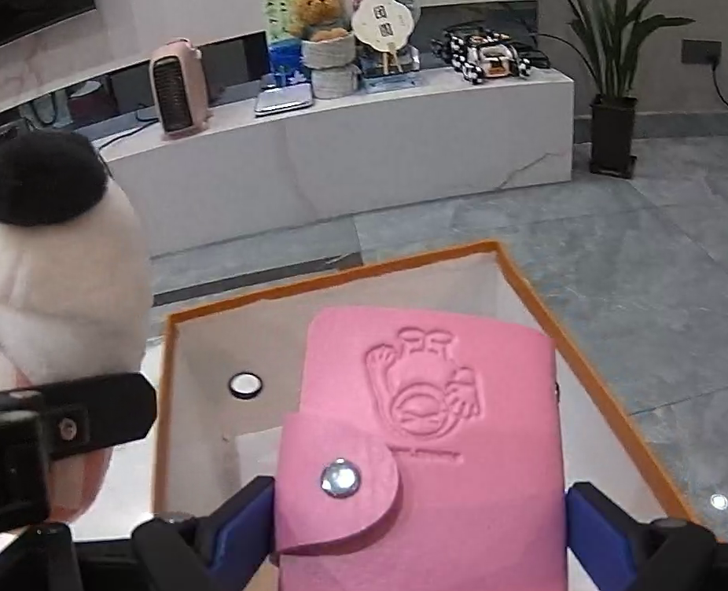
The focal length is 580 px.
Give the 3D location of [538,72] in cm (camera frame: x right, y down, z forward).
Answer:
(45.6, -61.5, 147.7)

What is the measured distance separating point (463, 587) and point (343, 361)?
0.060m

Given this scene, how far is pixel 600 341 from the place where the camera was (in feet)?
3.426

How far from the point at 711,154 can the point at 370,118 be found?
3.790ft

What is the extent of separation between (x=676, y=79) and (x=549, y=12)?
0.542m

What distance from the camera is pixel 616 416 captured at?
0.242 metres

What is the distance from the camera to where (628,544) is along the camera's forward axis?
92 millimetres

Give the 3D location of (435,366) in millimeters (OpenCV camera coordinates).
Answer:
(17, 17, 142)

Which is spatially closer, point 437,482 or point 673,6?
point 437,482

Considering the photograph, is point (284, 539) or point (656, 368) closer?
point (284, 539)

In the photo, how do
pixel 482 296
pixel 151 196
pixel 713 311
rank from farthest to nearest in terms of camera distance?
pixel 151 196, pixel 713 311, pixel 482 296

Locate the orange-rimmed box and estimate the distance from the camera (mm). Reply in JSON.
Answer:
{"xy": [590, 419], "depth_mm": 271}

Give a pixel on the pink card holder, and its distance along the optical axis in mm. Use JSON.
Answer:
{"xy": [424, 452], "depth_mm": 130}

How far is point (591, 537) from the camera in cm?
11.0

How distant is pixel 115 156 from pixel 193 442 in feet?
4.288

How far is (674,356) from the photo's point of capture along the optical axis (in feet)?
3.215

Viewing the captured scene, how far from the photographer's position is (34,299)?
13.3cm

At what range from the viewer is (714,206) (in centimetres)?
141.4

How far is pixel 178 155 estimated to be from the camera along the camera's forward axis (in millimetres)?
1422
